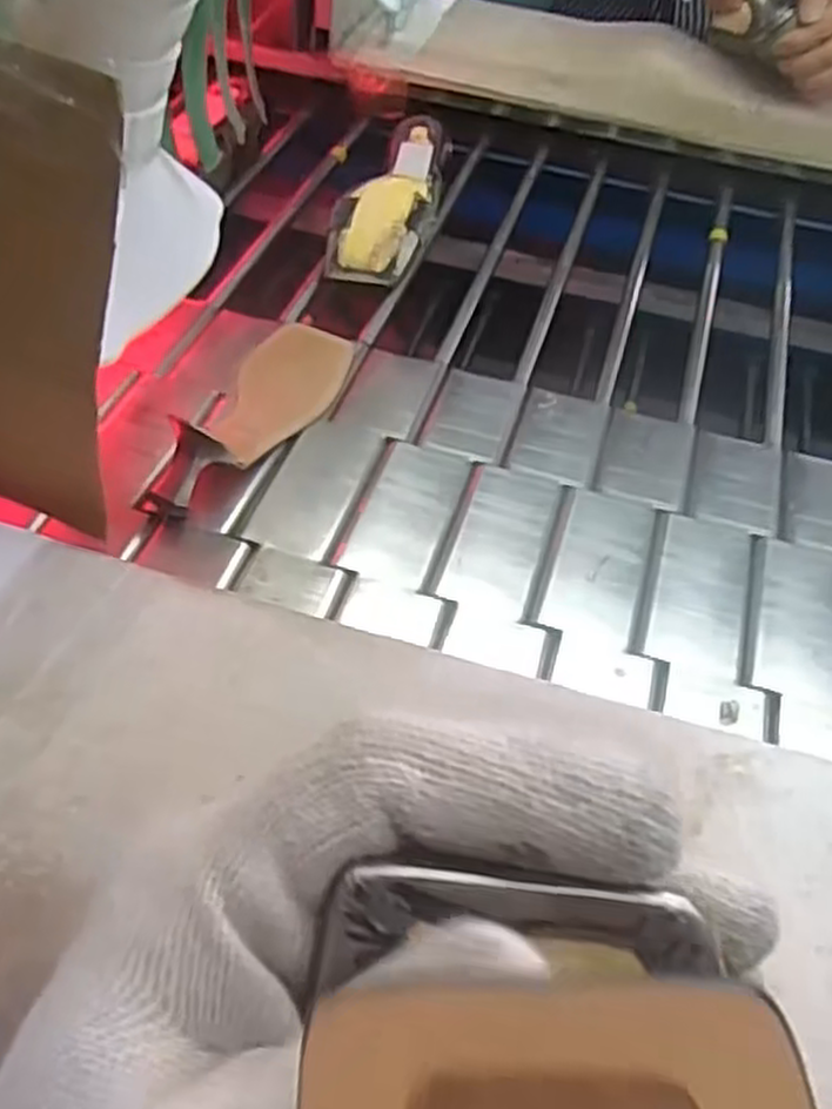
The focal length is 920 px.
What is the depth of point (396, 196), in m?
0.783
